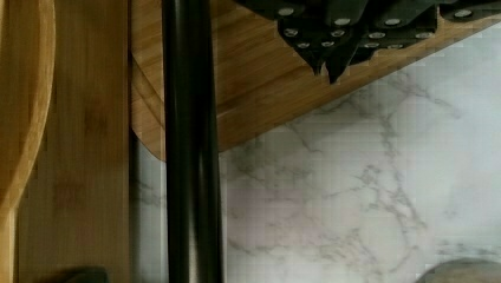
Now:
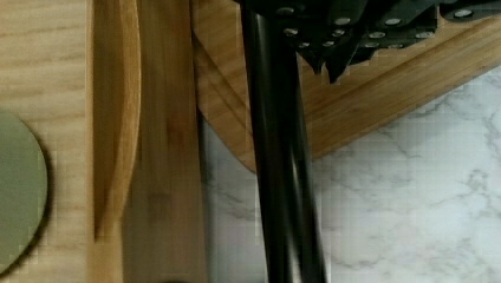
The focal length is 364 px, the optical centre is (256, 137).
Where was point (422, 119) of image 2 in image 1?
[326, 116]
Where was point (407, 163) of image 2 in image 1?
[308, 156]
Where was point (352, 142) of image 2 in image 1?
[260, 134]
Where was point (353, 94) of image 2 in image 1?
[261, 89]
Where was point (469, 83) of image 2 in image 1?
[373, 83]
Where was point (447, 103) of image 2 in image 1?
[350, 101]
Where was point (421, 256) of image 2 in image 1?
[313, 243]
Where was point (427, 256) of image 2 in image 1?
[318, 243]
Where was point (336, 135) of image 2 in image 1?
[241, 127]
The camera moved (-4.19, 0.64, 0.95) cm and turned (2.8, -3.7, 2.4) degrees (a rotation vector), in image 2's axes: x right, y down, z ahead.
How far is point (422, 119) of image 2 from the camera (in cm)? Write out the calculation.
Match in image 1: (326, 116)
Lens distortion: small
With the camera's turn undone = (326, 116) rotated by (-2.8, 3.7, -2.4) degrees = (350, 130)
Parallax in x = 350 - 422 = -72 px
Pixels from centre = 350 - 256 = 94 px
Depth = (focal length * move right - pixels from centre * move ahead) / parallax = (364 * (-4.19) - 94 * 0.95) / (-72) = (-1525.16 - 89.3) / (-72) = -1614.46 / (-72) = 22.4 cm
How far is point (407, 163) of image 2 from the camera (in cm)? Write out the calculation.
Match in image 1: (308, 156)
Lens distortion: small
With the camera's turn undone = (308, 156) rotated by (-2.8, 3.7, -2.4) degrees = (334, 171)
Parallax in x = 334 - 407 = -73 px
Pixels from centre = 334 - 256 = 78 px
Depth = (focal length * move right - pixels from centre * move ahead) / parallax = (364 * (-4.19) - 78 * 0.95) / (-73) = (-1525.16 - 74.1) / (-73) = -1599.26 / (-73) = 21.9 cm
